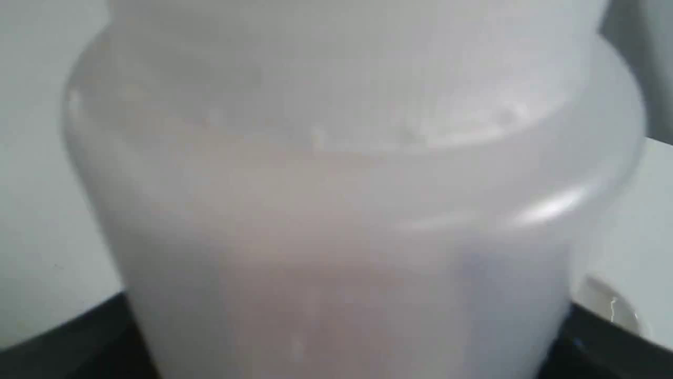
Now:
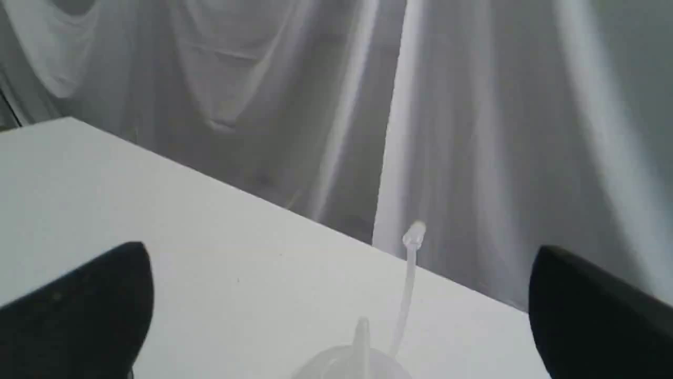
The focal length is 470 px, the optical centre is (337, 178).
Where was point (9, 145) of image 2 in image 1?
out of view
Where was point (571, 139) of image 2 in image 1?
out of view
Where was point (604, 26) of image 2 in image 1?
out of view
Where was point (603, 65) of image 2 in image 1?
out of view
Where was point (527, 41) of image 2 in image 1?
out of view
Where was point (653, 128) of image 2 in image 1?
out of view
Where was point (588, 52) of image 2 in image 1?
out of view
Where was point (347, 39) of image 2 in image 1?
out of view
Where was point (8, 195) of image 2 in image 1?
out of view
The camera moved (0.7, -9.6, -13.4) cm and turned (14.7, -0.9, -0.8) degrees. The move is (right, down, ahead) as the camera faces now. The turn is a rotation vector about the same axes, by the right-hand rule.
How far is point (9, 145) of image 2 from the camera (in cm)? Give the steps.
Match in image 1: out of view, so can't triangulate
Estimated depth ~ 74.2 cm
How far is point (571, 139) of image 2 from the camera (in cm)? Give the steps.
Match in image 1: out of view, so can't triangulate
Estimated depth ~ 67.2 cm
